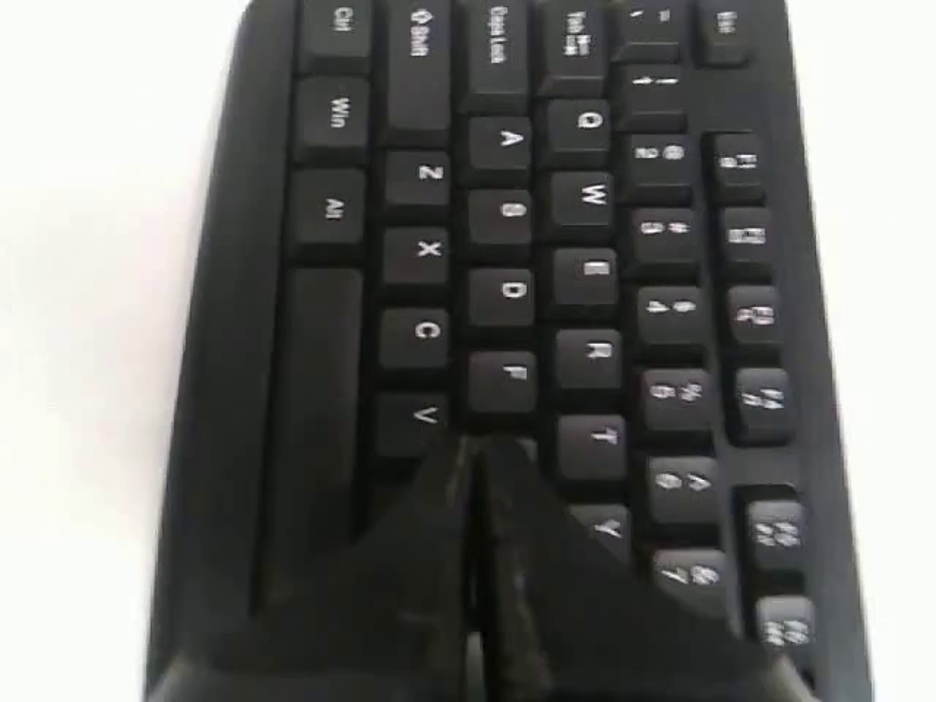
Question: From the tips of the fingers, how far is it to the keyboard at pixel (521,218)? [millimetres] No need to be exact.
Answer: Approx. 73 millimetres.

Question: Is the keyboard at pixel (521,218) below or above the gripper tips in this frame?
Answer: Above.

